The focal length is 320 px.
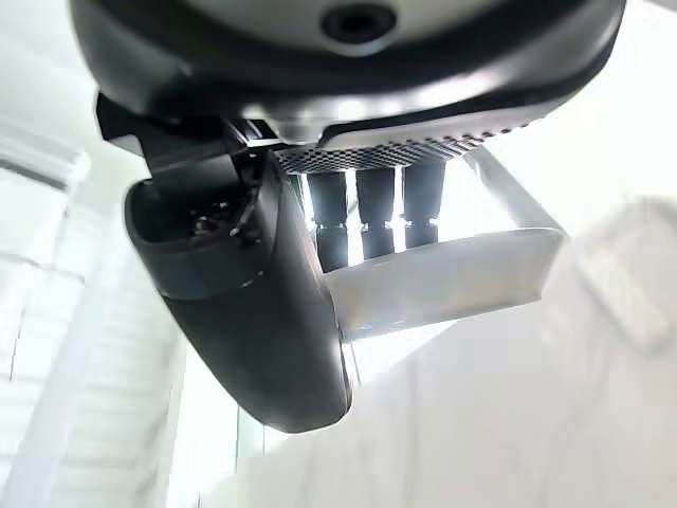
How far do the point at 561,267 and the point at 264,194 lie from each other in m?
0.97

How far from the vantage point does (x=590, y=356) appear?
715mm

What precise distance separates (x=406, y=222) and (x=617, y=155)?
960 mm

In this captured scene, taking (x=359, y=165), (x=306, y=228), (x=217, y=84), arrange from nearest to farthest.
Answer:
(x=217, y=84), (x=306, y=228), (x=359, y=165)

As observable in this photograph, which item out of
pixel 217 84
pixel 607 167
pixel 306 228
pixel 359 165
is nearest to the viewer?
pixel 217 84

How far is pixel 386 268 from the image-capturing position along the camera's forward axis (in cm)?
11.6

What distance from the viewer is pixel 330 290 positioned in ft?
0.37

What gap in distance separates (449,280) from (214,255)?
3.76 inches

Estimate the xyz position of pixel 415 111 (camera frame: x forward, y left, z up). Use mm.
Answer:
(53, -13, 26)

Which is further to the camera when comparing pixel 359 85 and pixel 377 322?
pixel 377 322

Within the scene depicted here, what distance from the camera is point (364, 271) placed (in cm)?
11.5

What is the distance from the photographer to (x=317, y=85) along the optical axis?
45 millimetres

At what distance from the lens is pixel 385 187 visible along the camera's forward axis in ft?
0.43

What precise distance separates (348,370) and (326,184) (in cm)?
7.1

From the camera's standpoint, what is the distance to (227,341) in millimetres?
64

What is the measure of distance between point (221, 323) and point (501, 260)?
0.360 feet

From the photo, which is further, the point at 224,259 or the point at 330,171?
the point at 330,171

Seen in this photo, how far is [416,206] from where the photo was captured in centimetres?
13.4

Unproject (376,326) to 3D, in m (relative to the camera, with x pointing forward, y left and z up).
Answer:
(0.120, -0.015, -0.024)

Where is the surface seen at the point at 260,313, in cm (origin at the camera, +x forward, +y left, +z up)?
(6.2, 1.5, -1.0)

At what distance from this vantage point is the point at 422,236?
14.6cm

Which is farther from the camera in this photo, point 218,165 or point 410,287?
point 410,287

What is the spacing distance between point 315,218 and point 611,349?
0.85 metres
